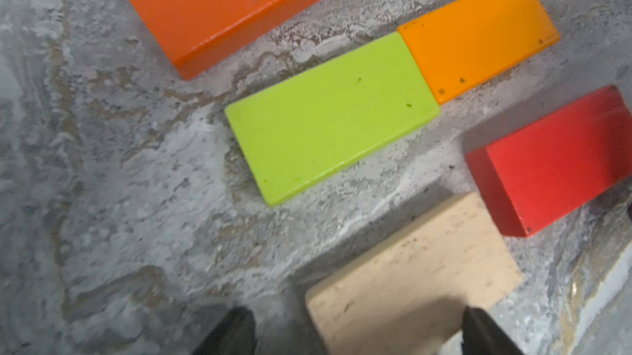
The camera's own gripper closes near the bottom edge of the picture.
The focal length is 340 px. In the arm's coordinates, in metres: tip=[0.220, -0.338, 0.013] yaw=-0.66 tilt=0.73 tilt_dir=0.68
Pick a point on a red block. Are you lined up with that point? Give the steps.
Red block: at (559, 160)
Spot straight below the gripper: (360, 328)
Error right in the image ≈ 0.062 m
Error up in the image ≈ 0.044 m
Image right, in the arm's axes = (cos(yaw), sin(yaw)) = (cos(-0.66), sin(-0.66)) = (0.790, -0.613)
Image up, in the arm's axes = (-sin(yaw), cos(yaw)) = (0.613, 0.790)
Move = error right × image right + error up × image up = 0.062 × (0.790, -0.613) + 0.044 × (0.613, 0.790) = (0.076, -0.003) m
Target = tip + move = (0.220, -0.338) + (0.076, -0.003) = (0.296, -0.341) m
Distance to move = √(0.076² + (-0.003)²) = 0.076 m
Lined up (within 0.02 m)? 0.076 ≥ 0.02, so no
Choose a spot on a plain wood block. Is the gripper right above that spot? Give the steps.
Plain wood block: at (410, 296)
Spot straight below the gripper: (360, 328)
Error right in the image ≈ 0.012 m
Error up in the image ≈ 0.008 m
Image right, in the arm's axes = (cos(yaw), sin(yaw)) = (cos(-0.66), sin(-0.66)) = (0.790, -0.613)
Image up, in the arm's axes = (-sin(yaw), cos(yaw)) = (0.613, 0.790)
Move = error right × image right + error up × image up = 0.012 × (0.790, -0.613) + 0.008 × (0.613, 0.790) = (0.014, -0.001) m
Target = tip + move = (0.220, -0.338) + (0.014, -0.001) = (0.234, -0.339) m
Distance to move = √(0.014² + (-0.001)²) = 0.014 m
Lined up (within 0.02 m)? 0.014 < 0.02, so yes
